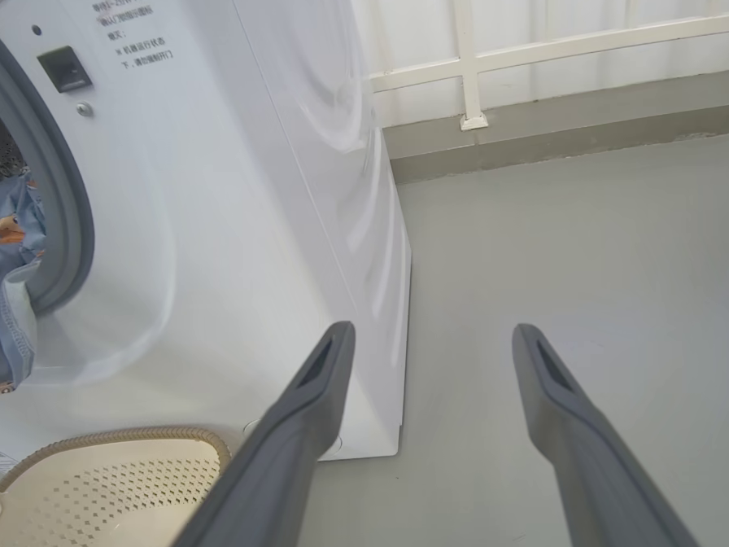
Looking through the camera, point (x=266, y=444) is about 70 mm away.
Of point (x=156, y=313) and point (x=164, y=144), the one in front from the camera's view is point (x=164, y=144).
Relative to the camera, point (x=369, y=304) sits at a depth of 415 mm.
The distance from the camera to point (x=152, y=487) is 484 mm.
